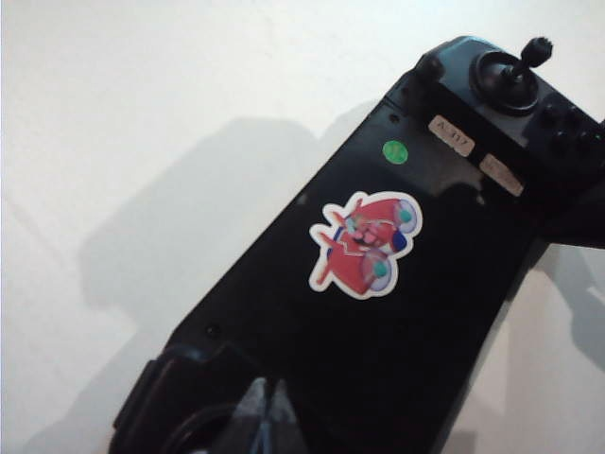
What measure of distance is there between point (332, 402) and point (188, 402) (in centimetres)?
3.9

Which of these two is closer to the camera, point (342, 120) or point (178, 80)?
point (178, 80)

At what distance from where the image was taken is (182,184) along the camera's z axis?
15.9cm

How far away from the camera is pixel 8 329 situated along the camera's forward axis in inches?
5.00

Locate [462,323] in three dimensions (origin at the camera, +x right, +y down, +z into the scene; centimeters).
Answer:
(4.9, 3.1, 13.9)

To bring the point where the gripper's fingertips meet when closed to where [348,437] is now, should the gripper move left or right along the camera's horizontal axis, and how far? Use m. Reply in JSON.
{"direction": "right", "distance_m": 0.019}

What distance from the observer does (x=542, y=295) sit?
7.80 inches

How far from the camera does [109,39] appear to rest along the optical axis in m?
0.168

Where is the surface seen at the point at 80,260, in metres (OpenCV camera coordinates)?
(-0.074, 0.010, 0.140)

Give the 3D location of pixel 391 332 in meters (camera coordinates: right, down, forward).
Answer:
(0.025, 0.032, 0.131)

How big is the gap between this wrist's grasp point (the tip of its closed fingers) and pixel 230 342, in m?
0.025

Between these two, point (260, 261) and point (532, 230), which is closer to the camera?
point (260, 261)

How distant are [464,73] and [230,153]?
0.321 ft

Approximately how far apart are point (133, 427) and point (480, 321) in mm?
106

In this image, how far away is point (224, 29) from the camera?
18.7 centimetres

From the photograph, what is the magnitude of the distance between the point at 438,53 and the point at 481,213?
67 mm

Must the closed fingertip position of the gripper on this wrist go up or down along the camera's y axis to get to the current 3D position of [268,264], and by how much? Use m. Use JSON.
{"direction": "up", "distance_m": 0.027}

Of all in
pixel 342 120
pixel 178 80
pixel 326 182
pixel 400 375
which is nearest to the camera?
pixel 400 375

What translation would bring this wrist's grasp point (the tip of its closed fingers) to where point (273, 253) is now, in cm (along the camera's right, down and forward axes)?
(-0.2, -3.0, 3.6)

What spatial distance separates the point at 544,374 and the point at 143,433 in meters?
0.165

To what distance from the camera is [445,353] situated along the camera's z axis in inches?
5.27

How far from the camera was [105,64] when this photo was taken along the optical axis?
164 mm

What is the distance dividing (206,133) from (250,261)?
0.217 feet

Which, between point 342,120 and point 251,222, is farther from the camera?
point 342,120

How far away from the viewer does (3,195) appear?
0.453 feet

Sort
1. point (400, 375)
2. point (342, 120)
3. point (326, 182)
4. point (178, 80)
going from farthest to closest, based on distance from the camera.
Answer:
point (342, 120), point (178, 80), point (326, 182), point (400, 375)

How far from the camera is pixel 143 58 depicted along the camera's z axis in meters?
0.170
